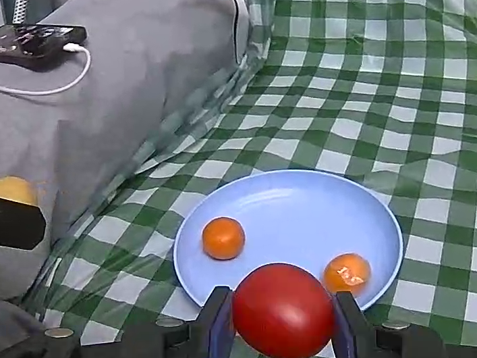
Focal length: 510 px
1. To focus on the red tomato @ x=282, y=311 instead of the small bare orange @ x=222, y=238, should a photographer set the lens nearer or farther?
nearer
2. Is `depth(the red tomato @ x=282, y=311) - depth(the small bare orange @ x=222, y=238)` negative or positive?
negative
